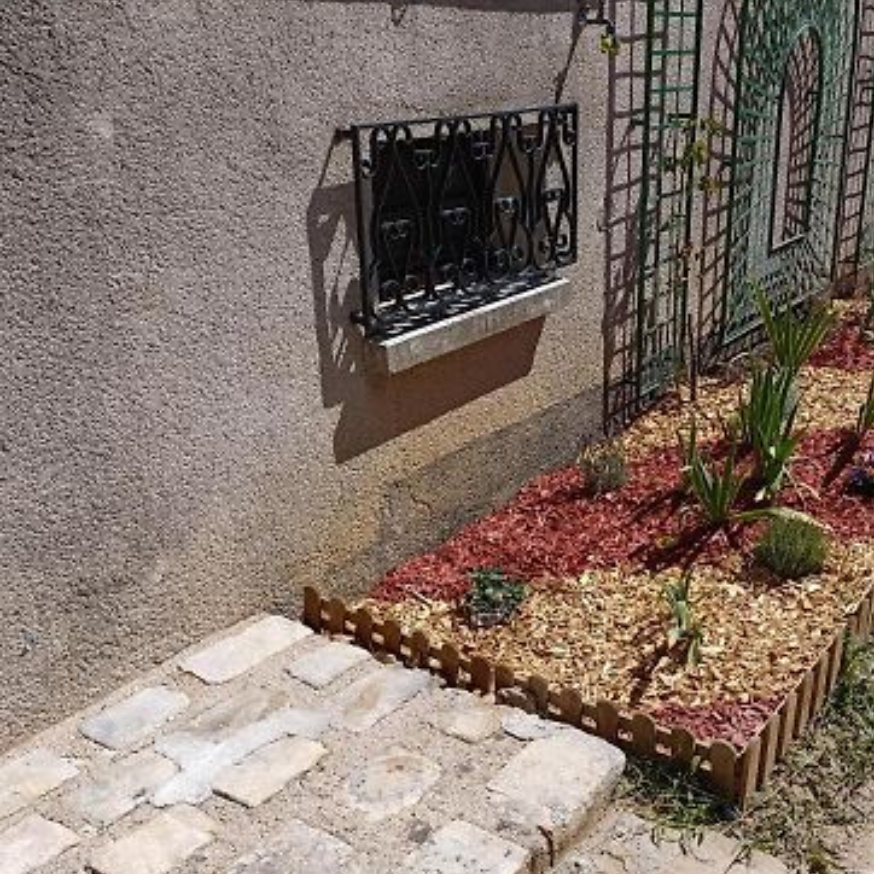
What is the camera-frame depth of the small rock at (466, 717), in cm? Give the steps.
Edge pixels: (435, 705), (499, 729)
Real size across the view ≈ 19.4 cm
Apparent size = √((499 − 435)² + (729 − 705)²) = 68 px
Focal length ≈ 1050 px
Depth = focal length × real size / apparent size = 1050 × 19.4 / 68 = 299.6 cm
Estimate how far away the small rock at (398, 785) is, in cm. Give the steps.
Edge pixels: (348, 806), (434, 762)
Real size across the view ≈ 24.5 cm
Apparent size = √((434 − 348)² + (806 − 762)²) = 97 px
Depth = focal length × real size / apparent size = 1050 × 24.5 / 97 = 265.2 cm
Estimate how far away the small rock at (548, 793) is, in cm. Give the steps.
Edge pixels: (590, 735), (526, 824)
Real size across the view ≈ 28.6 cm
Apparent size = √((590 − 526)² + (824 − 735)²) = 110 px
Depth = focal length × real size / apparent size = 1050 × 28.6 / 110 = 273.0 cm
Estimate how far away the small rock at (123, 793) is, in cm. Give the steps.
Edge pixels: (80, 817), (161, 755)
Real size across the view ≈ 25.4 cm
Apparent size = √((161 − 80)² + (817 − 755)²) = 102 px
Depth = focal length × real size / apparent size = 1050 × 25.4 / 102 = 261.5 cm
